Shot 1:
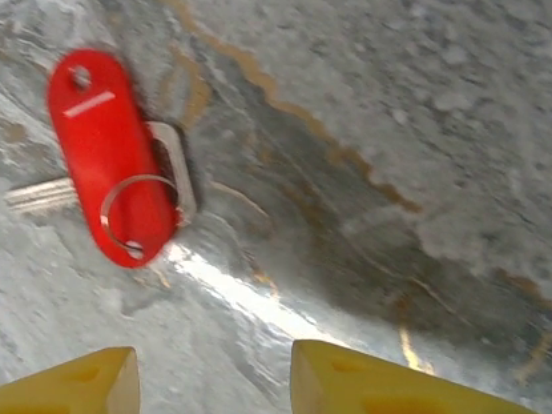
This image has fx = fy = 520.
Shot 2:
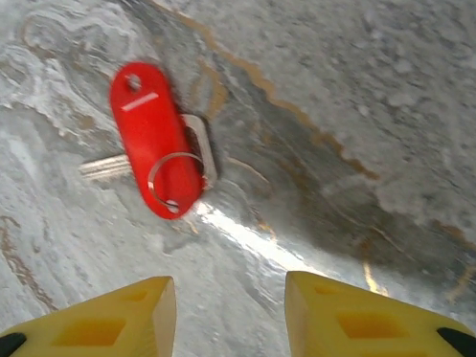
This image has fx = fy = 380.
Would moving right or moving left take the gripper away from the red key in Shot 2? Right
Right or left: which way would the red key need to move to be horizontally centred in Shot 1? Right
